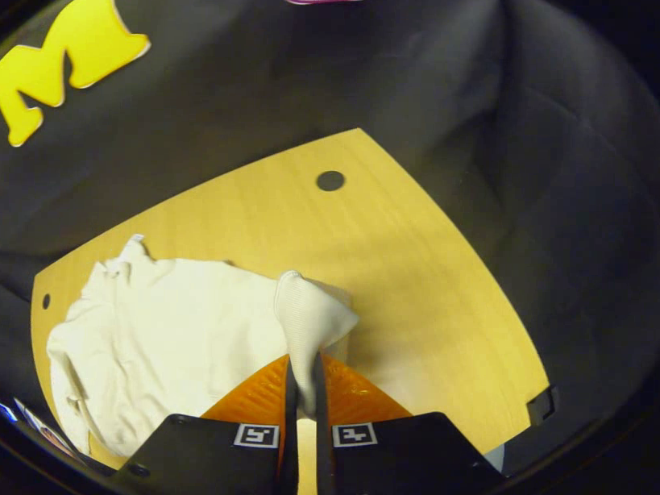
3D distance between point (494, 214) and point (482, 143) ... 23 centimetres
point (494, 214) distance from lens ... 61 centimetres
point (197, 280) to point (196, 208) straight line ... 20 centimetres
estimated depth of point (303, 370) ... 12 centimetres
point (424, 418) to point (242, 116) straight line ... 53 centimetres
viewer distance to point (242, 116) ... 41 centimetres
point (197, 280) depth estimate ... 37 centimetres
